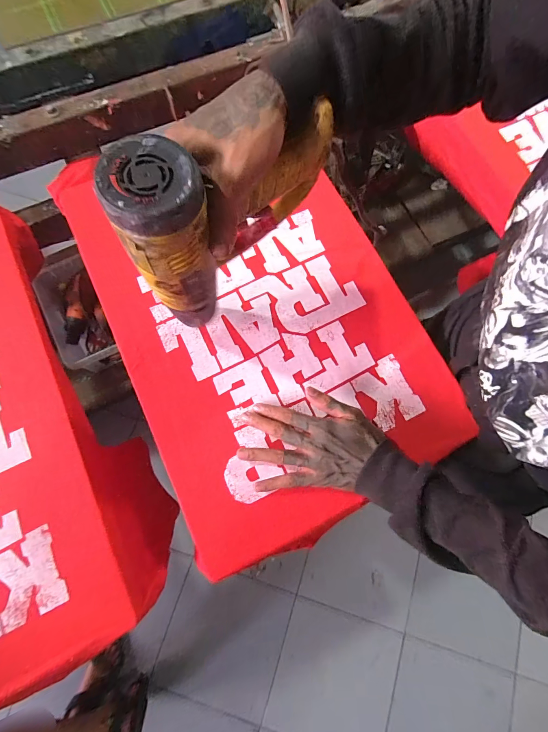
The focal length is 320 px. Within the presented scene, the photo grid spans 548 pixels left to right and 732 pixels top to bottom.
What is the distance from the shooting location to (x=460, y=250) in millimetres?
1245

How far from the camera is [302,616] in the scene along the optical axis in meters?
1.151

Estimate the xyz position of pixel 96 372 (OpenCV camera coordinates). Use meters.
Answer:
(-0.572, 0.022, 1.045)

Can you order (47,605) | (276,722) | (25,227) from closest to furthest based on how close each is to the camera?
(47,605)
(25,227)
(276,722)

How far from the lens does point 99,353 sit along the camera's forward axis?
0.952 m

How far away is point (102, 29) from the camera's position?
530mm

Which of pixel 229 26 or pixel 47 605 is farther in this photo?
pixel 229 26

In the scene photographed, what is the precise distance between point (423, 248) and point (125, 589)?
52.17 inches

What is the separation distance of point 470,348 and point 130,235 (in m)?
0.394

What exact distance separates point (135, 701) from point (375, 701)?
0.765 meters

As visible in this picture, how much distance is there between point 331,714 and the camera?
1.064m

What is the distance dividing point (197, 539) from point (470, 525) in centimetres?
30.4

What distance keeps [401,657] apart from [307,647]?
31.5 cm

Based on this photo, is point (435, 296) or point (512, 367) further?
point (435, 296)

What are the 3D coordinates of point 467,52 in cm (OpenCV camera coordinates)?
(17.4, -28.1, 29.2)

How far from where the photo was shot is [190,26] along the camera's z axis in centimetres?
55.4

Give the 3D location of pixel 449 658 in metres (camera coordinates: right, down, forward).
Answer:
(0.589, 0.979, 1.090)

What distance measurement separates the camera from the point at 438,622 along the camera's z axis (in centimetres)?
113.6

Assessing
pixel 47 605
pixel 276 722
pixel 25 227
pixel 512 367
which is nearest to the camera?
pixel 512 367

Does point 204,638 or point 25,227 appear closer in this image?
point 25,227

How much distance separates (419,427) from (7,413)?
536mm

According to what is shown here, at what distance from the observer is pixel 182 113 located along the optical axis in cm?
54.9

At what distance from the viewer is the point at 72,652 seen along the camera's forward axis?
34.7 cm
